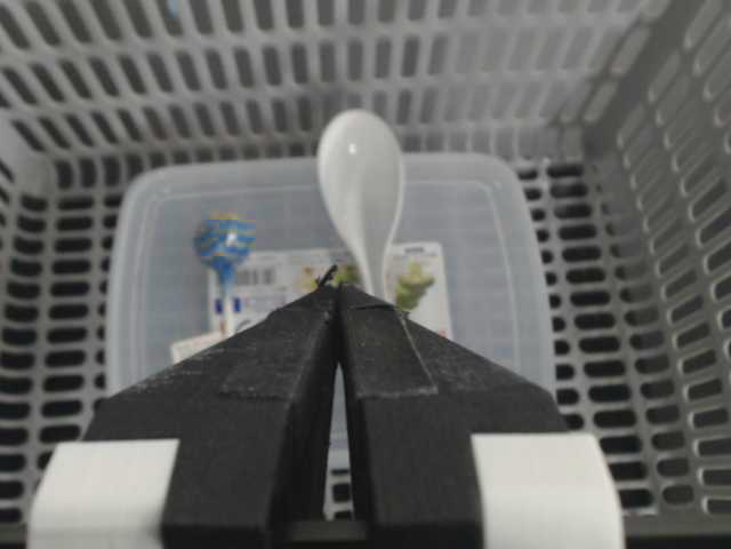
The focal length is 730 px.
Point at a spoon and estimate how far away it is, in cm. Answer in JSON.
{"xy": [359, 151], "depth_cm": 35.7}
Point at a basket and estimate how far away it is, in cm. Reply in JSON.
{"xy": [600, 96], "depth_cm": 44.9}
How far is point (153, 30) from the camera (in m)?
0.38
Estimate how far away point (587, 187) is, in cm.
46.3
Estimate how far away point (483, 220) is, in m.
0.37
